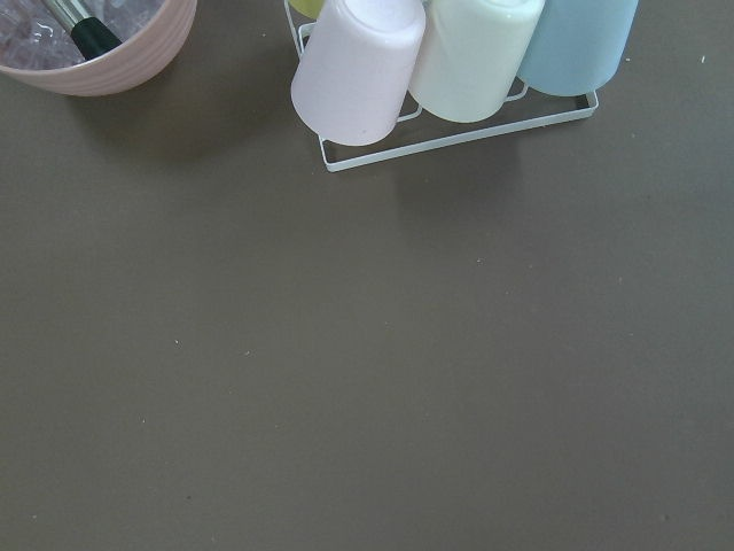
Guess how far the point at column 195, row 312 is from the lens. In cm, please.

Maybe 43.1 centimetres.

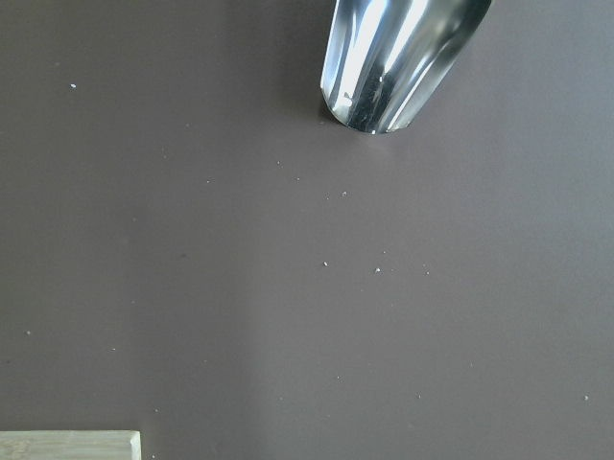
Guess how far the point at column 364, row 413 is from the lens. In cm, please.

Maybe 33.9 centimetres.

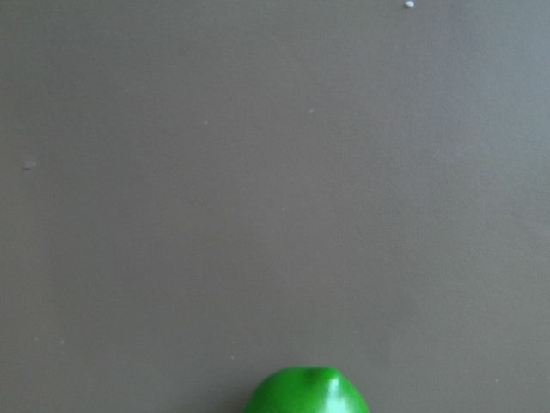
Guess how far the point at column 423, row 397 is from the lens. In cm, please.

Maybe 18.1 centimetres.

